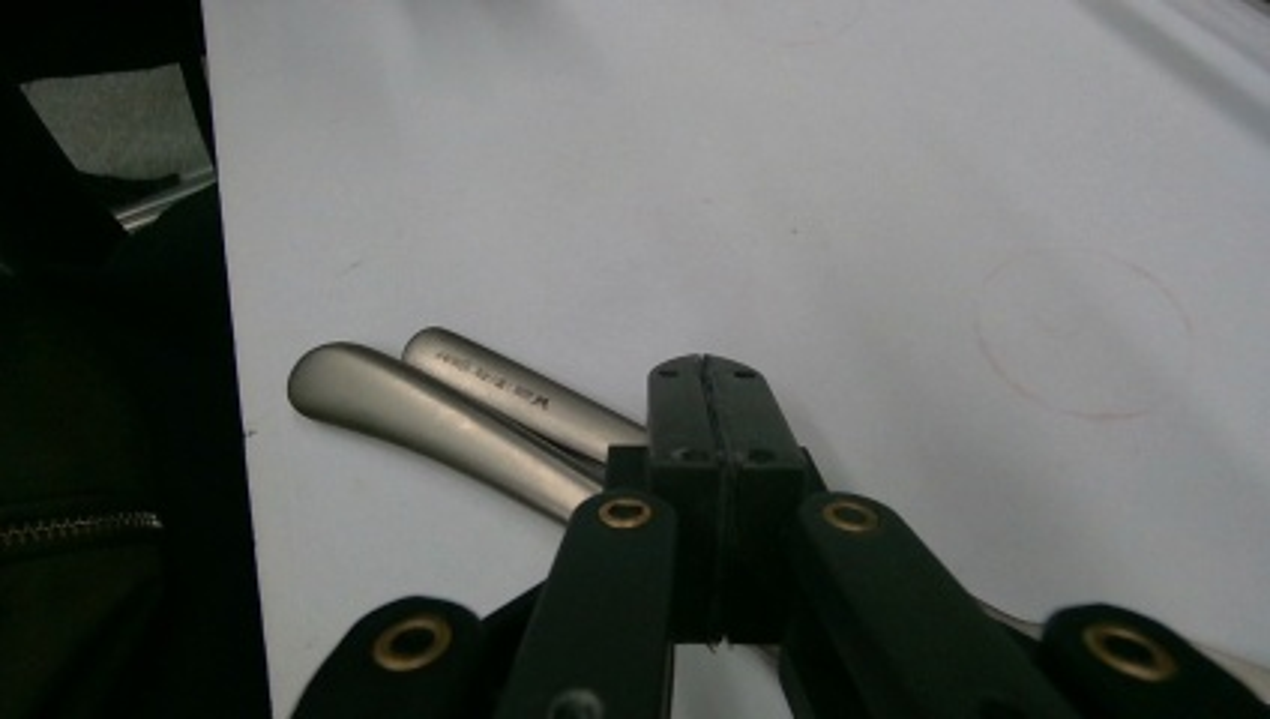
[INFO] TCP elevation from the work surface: 2 cm
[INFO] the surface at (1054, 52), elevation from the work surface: 0 cm
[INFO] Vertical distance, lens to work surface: 12 cm
